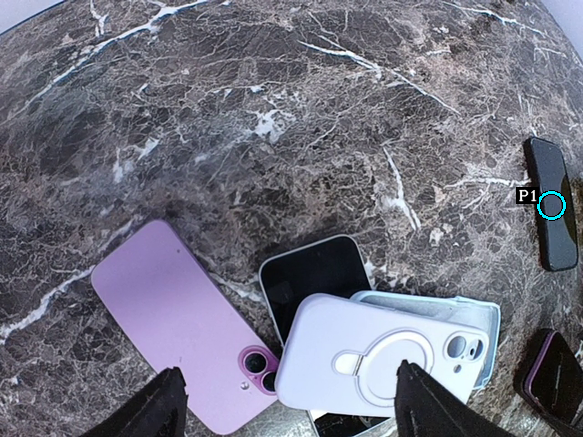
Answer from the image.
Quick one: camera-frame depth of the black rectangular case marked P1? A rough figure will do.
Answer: 25 centimetres
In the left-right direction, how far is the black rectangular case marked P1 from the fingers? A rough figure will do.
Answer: right 28 centimetres
